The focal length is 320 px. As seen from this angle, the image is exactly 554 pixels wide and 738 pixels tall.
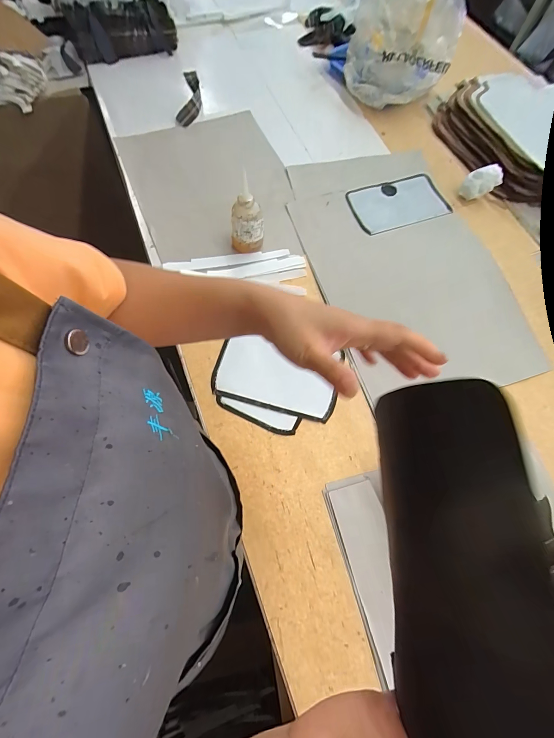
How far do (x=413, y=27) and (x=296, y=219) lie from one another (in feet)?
1.663

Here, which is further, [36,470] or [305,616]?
[305,616]

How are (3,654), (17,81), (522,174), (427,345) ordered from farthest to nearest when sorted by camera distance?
(17,81) > (522,174) > (427,345) > (3,654)

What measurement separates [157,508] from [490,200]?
0.917 meters

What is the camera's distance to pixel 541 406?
556 millimetres

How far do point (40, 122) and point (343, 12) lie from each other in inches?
34.63

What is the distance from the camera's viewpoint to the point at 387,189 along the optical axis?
72.5 centimetres

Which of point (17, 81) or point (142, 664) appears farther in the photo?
point (17, 81)

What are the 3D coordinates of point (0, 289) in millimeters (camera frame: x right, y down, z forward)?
(-133, -38, 156)

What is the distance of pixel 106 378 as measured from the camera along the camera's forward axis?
19.6cm

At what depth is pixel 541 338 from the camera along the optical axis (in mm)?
608

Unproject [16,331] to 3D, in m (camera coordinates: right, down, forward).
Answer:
(-0.132, -0.019, 0.164)

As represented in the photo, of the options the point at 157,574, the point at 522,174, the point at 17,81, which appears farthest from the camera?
the point at 17,81

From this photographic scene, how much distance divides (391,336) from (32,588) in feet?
0.792

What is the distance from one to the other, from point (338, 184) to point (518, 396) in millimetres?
582

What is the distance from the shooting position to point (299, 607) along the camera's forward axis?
446mm

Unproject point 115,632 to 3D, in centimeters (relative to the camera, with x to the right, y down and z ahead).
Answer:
(-8.0, 13.1, 15.9)

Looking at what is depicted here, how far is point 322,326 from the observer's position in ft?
0.778

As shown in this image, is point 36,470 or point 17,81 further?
point 17,81

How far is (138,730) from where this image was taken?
16.8 cm

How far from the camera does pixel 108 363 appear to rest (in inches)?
8.00

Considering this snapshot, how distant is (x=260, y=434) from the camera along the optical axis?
1.756ft

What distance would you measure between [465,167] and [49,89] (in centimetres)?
112.5
